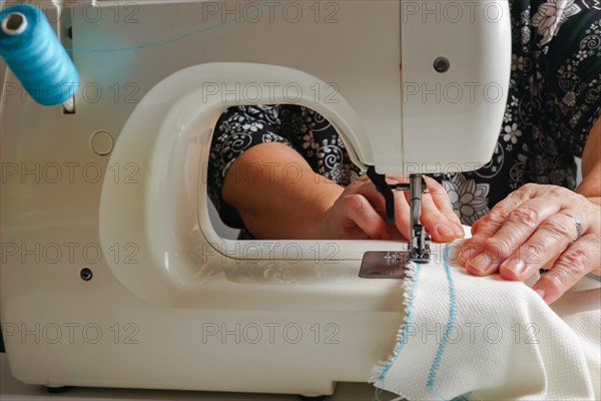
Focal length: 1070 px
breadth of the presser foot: 1.5 cm
